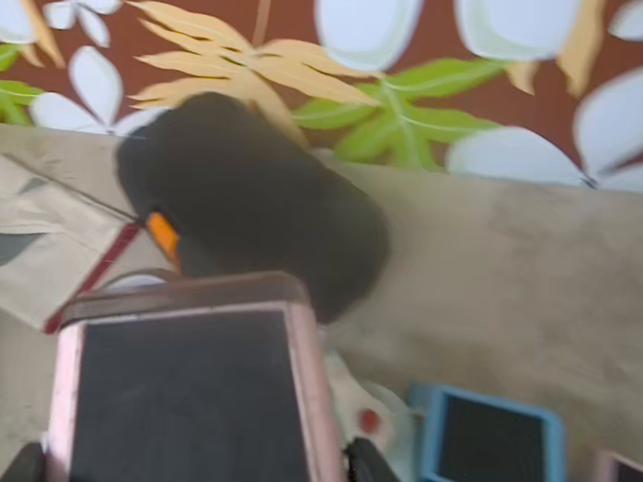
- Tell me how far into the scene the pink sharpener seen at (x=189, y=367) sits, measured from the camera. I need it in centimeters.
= 9.4
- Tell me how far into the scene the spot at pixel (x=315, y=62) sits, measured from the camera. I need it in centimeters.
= 45.4
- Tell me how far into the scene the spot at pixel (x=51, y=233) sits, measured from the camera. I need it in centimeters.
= 42.6
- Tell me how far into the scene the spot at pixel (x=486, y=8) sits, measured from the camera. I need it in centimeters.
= 40.7
